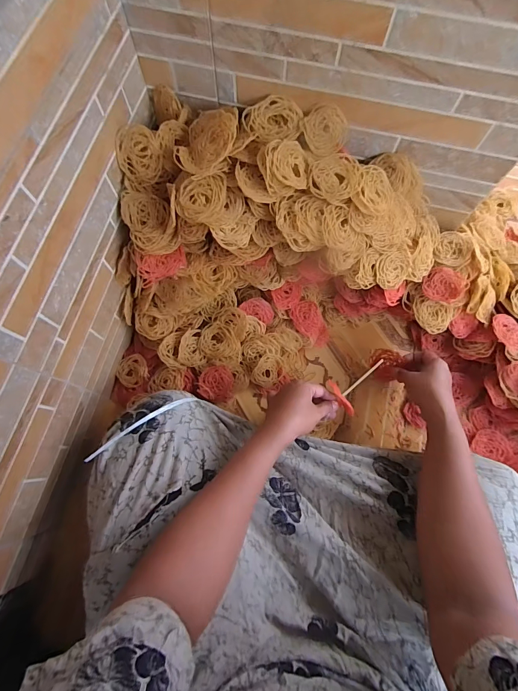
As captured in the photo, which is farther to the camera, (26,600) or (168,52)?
(26,600)

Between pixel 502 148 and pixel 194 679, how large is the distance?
0.683 meters

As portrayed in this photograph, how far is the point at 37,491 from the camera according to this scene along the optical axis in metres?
0.448

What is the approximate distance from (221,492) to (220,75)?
50.7 cm

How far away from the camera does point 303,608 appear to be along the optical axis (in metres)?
0.422

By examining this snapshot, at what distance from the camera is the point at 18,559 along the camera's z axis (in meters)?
0.444

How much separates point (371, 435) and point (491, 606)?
26.4 cm

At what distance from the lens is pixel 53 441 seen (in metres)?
0.457

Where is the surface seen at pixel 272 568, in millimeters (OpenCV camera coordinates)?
(17, 279, 434)

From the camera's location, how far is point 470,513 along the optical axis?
40.1cm

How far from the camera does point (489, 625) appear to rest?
0.331 meters

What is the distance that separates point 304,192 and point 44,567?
64.7 centimetres

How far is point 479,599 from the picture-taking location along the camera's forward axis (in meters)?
0.346

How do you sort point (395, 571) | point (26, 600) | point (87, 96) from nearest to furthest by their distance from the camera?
point (87, 96), point (395, 571), point (26, 600)

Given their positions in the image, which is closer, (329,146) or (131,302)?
(329,146)

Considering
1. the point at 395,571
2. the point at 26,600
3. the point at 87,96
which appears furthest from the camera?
the point at 26,600

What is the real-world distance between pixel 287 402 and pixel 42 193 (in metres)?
0.360

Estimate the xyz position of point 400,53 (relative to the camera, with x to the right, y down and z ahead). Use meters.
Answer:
(0.150, -0.310, 0.367)

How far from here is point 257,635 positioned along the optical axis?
1.219 feet

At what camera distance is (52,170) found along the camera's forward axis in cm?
34.1

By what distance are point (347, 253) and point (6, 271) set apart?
390 mm

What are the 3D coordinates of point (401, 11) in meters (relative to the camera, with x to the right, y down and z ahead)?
(0.138, -0.323, 0.335)
